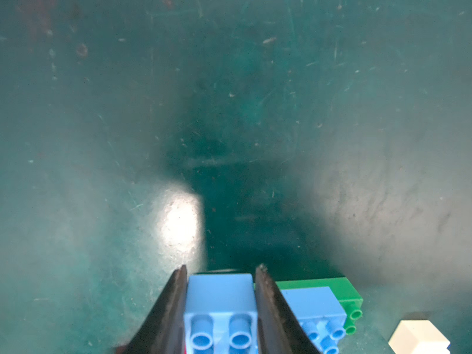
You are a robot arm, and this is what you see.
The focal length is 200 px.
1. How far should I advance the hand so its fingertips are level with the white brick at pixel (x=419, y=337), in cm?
Still 3.3 centimeters.
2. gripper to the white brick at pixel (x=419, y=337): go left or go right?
Right!
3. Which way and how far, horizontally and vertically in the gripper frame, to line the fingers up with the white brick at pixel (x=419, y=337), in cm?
Go 17.6 centimeters to the right and 11.6 centimeters down.
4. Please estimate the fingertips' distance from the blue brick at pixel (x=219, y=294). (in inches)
Close to 0.3 inches.
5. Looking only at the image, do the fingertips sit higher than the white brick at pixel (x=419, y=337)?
Yes.
